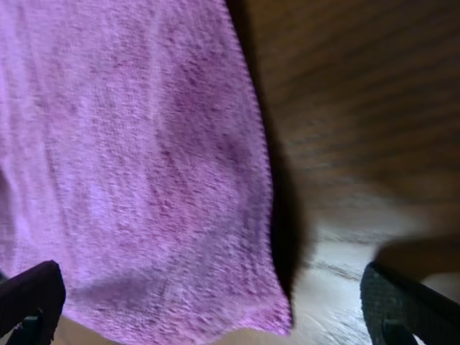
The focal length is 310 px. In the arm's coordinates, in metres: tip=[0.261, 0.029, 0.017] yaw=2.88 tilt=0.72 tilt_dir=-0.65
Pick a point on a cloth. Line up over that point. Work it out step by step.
Cloth: at (110, 94)
Spot straight below the gripper: (248, 259)
Gap right in the picture: about -0.091 m
Gap up in the picture: about 0.062 m
Picture right, in the arm's axes = (cos(yaw), sin(yaw)) = (cos(2.88), sin(2.88)) = (-0.966, 0.259)
Picture up, in the arm's axes = (-sin(yaw), cos(yaw)) = (-0.259, -0.966)
Move = gap right * picture right + gap up * picture up = -0.091 * (-0.966, 0.259) + 0.062 * (-0.259, -0.966) = (0.072, -0.083) m
New position = tip + move = (0.261, 0.029) + (0.072, -0.083) = (0.333, -0.054) m
Length of the move = sqrt(0.072^2 + (-0.083)^2) = 0.110 m
Lined up before moving (within 0.02 m)? 0.110 >= 0.02, so no
